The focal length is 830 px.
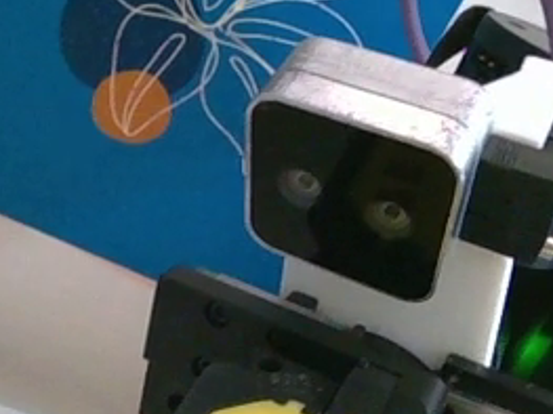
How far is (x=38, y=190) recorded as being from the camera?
0.672 meters

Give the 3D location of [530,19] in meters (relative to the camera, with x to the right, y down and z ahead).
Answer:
(0.196, -0.145, 0.637)

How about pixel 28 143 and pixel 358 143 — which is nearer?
pixel 358 143

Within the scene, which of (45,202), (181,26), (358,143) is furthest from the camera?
(45,202)

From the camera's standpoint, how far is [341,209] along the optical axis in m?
0.161

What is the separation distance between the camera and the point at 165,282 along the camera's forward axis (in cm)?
19.2

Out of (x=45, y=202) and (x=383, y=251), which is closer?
(x=383, y=251)

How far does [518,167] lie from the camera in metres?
0.148

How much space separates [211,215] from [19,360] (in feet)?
0.733

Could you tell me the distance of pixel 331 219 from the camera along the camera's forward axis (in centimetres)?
16.4

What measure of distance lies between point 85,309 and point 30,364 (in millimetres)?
77

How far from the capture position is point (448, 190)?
14.7 cm

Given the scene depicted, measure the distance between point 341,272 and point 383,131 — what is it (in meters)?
0.038

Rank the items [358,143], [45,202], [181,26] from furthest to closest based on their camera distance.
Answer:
[45,202]
[181,26]
[358,143]

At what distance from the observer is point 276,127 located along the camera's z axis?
6.09 inches

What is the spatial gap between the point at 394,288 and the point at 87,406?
0.649 meters

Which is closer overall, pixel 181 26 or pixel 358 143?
pixel 358 143

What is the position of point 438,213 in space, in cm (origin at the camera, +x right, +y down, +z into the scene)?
(2.9, 0.1, 15.1)

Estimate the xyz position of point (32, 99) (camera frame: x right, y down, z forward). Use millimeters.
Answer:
(-191, -84, 641)

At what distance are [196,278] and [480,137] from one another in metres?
0.077

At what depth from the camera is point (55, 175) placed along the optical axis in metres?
0.668

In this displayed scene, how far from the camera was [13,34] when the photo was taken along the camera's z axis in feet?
2.030

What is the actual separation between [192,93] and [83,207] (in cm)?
13.3
